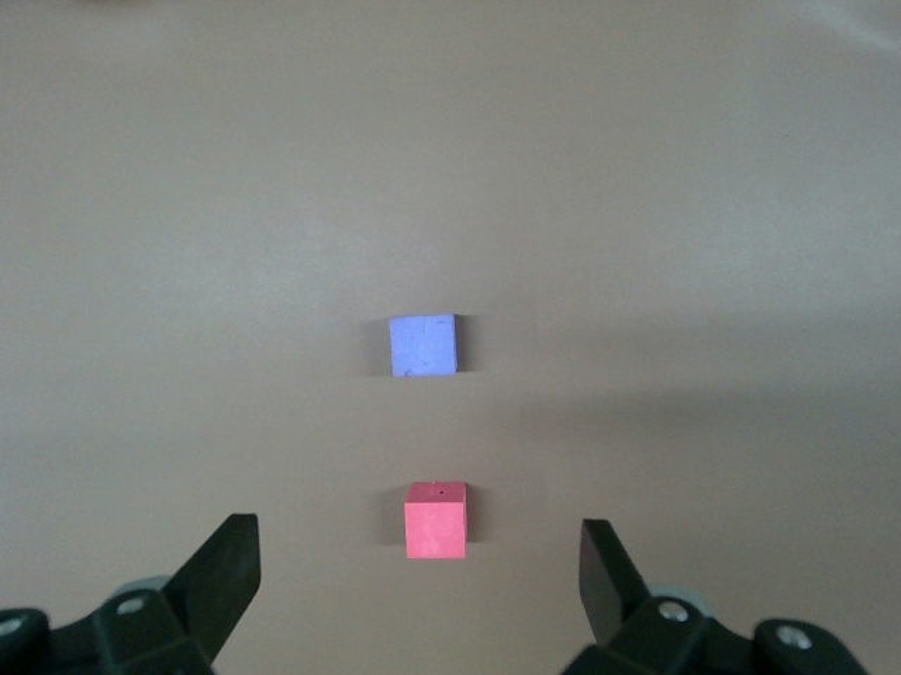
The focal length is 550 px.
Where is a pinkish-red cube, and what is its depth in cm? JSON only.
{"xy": [437, 521], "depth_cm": 54.7}
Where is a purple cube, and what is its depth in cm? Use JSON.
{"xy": [424, 346], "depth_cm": 53.0}
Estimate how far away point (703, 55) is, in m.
0.55
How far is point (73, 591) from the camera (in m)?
0.63
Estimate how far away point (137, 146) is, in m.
0.59
